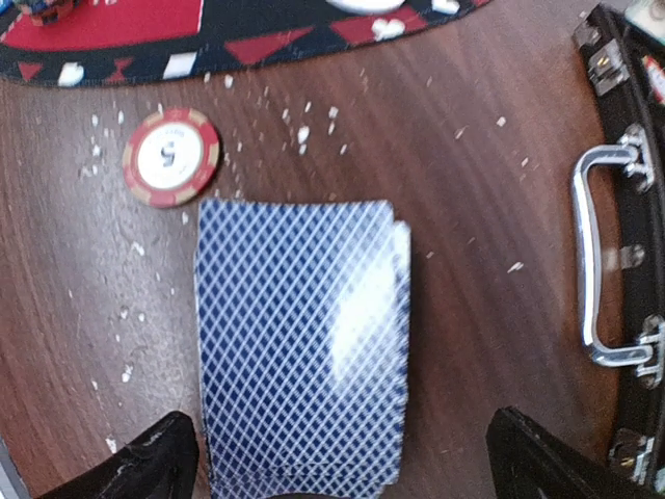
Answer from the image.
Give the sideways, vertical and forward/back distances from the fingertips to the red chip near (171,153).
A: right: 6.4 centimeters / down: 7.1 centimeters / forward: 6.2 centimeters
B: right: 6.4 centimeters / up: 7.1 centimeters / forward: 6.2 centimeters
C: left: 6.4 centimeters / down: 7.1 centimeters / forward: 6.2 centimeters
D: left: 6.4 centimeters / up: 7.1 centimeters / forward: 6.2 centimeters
D
